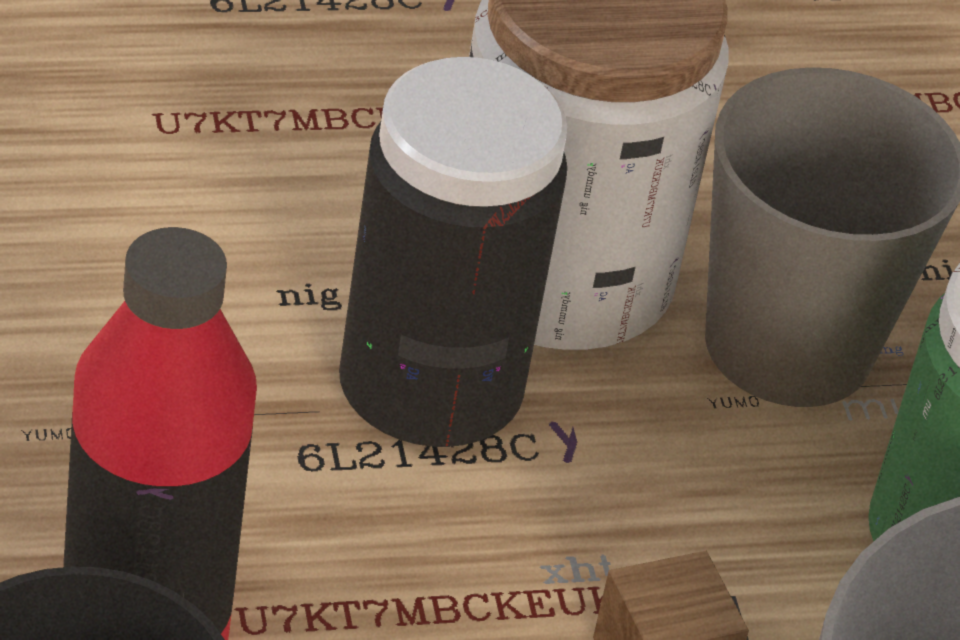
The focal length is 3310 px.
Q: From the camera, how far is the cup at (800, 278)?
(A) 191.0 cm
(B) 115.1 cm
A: (B)
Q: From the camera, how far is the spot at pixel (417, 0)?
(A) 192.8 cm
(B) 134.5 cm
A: (B)
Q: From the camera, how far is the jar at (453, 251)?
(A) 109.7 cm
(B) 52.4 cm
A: (A)
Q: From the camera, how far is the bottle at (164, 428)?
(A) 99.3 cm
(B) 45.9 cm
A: (A)
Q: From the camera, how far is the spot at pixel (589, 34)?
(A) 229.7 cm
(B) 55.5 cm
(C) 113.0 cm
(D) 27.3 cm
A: (C)
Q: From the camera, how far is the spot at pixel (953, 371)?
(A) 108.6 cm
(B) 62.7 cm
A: (A)
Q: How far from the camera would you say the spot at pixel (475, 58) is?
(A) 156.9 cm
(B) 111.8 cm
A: (B)
